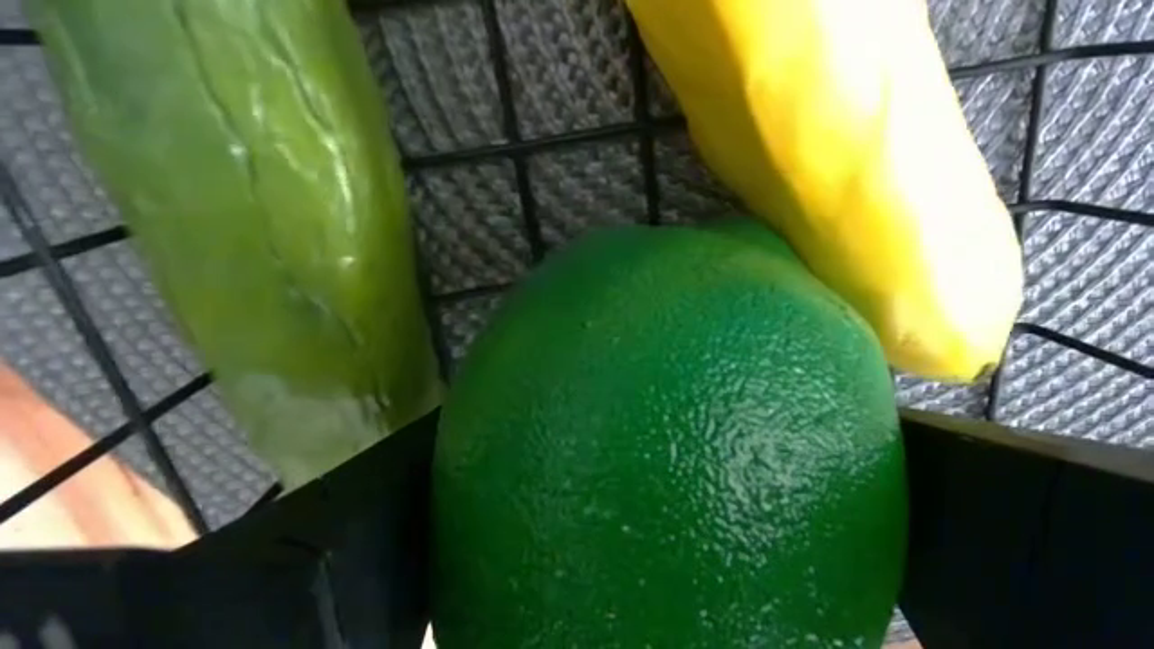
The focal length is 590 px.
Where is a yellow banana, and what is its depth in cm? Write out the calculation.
Pixel: (823, 154)
Endpoints: (756, 212), (961, 109)
Span in the image = √((961 - 756)² + (212 - 109)²) = 229 px
Physical span ≈ 3.4 cm
Distance = focal length · physical span / span in the image = 590 · 3.4 / 229 = 8.8 cm
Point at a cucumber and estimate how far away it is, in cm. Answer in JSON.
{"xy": [244, 217], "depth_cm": 9.1}
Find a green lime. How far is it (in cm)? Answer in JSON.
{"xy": [666, 442], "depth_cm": 6.7}
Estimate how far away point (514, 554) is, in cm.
6.7
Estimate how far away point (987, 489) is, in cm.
6.6
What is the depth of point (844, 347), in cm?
7.5
